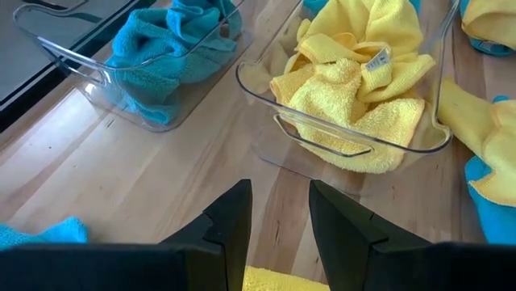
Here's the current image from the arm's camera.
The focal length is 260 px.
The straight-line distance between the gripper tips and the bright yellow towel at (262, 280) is 0.106 meters.
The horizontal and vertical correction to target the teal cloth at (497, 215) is 0.190 meters right and 0.072 meters down.
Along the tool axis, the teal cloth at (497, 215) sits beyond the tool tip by 0.091 meters.
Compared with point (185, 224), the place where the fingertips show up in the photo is higher.
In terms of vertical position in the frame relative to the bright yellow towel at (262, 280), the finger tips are further up.
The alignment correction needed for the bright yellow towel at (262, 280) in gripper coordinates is 0.009 meters left and 0.095 meters down.
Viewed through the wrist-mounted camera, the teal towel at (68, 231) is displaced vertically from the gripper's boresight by 0.085 meters down.
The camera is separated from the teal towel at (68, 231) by 0.218 meters.
